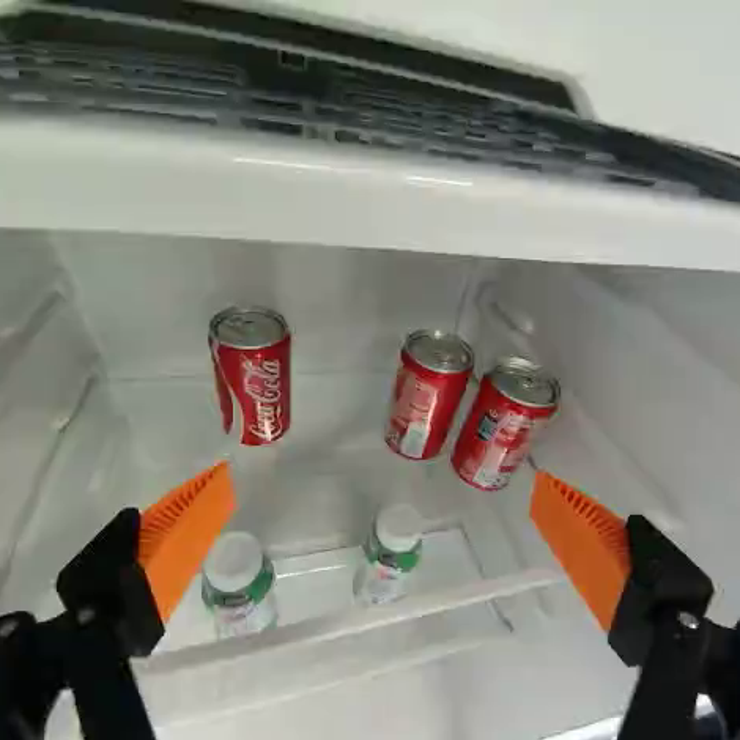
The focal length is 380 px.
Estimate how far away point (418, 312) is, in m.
0.406
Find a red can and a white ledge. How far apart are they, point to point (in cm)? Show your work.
Red can: at (249, 377), depth ≈ 27.2 cm
White ledge: at (342, 189), depth ≈ 6.9 cm
Difference in the image plane ≈ 9.6 cm
Depth difference = 27.2 - 6.9 = 20.3 cm
Distance = √(difference in the image plane² + depth difference²) = √(9.6² + 20.3²) = 22.5 cm
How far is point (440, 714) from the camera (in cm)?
37.9
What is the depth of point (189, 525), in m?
0.139
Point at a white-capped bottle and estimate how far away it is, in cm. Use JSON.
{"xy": [238, 581], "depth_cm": 27.1}
